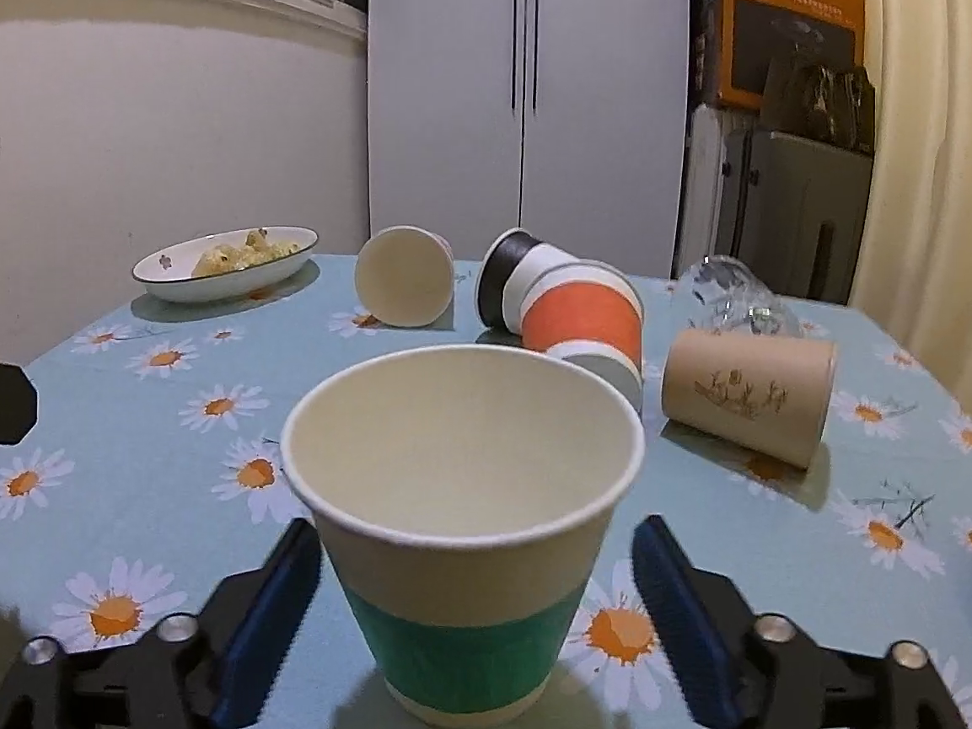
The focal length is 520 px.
### Range to the brown paper cup near (749, 393)? I need it in centimeters. Round it. Format: JSON
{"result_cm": 22}

### distance from camera to the orange-banded cup near (585, 325)? I need it in centimeters. Round it. Format: JSON
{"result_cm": 25}

### Measure the straight-line distance from the black-rimmed cup near (509, 287) to the brown paper cup near (749, 393). I need it in centimeters. Round it. Format: JSON
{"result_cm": 17}

### Guess how far the black-rimmed cup near (509, 287) is from the lens. I need it in centimeters. Round it. Format: JSON
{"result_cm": 34}

### Does the width of the pink-based cup near (404, 275) exceed 4cm? Format: JSON
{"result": true}

### Need depth of the pink-based cup near (404, 275) from the camera. I need it in centimeters. Round it. Format: JSON
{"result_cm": 37}

